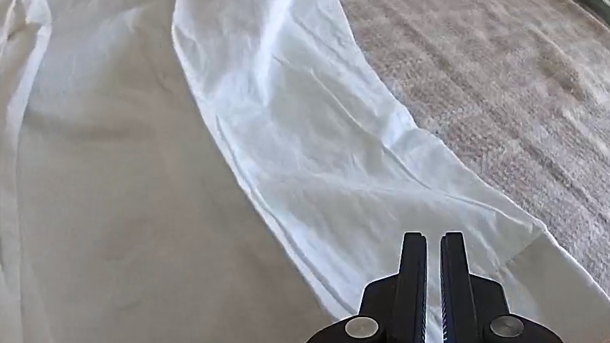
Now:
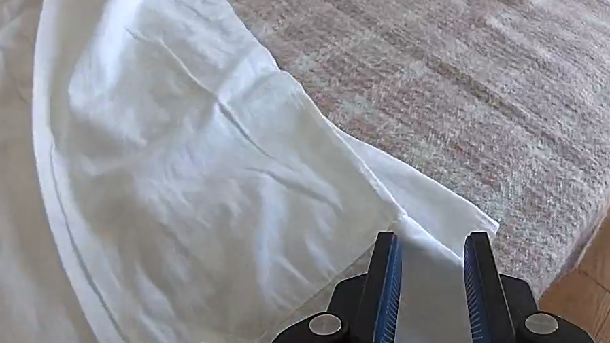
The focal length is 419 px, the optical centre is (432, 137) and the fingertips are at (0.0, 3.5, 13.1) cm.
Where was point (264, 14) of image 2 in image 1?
[393, 70]
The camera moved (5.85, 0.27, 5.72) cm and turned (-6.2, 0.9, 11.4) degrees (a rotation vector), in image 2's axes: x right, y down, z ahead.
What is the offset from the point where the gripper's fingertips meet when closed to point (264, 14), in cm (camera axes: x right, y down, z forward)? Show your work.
Match in image 1: (393, 70)
Lens distortion: too large to triangulate
Estimated depth ~ 23.6 cm
Right of the camera ~ -10.4 cm
Down from the camera ~ -7.6 cm
From the fingertips = (right, down, depth) - fingertips = (-10.4, -7.6, 23.6) - (0.0, 3.5, 13.1) = (-10.4, -11.1, 10.5) cm
Would the fingertips close on that exact spot? no
